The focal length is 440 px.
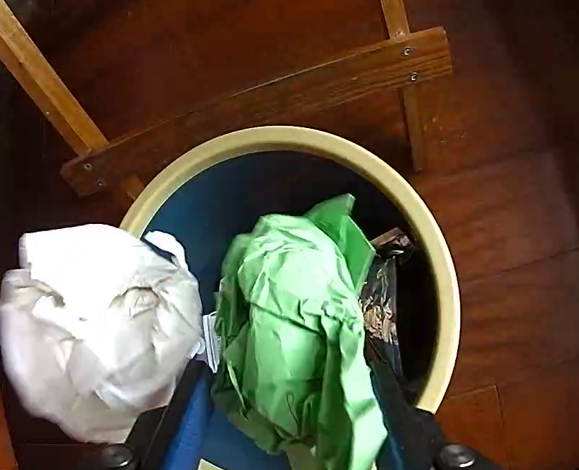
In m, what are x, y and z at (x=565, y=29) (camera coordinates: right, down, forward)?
(0.364, -0.276, 0.453)

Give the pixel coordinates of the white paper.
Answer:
[101,325]

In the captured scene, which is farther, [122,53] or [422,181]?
[122,53]

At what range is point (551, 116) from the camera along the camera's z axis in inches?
17.64

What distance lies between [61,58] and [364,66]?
653 millimetres

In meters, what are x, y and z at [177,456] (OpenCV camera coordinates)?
(-0.025, 0.050, 0.088)

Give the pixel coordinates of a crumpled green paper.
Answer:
[293,320]

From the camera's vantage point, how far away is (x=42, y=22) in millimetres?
764

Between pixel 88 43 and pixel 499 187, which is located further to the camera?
pixel 88 43

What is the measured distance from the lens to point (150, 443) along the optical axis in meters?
0.088

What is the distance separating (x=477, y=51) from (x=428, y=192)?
0.664ft

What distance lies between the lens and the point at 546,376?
0.414 meters

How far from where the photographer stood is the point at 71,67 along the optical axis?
70.4 cm

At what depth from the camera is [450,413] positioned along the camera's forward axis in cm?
44.4

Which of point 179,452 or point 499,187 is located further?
point 499,187

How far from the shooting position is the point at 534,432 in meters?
0.409

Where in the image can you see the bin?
(444,305)

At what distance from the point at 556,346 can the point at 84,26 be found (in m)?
0.919

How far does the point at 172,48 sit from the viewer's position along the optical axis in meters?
0.638

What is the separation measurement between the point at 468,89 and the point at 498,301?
0.835ft
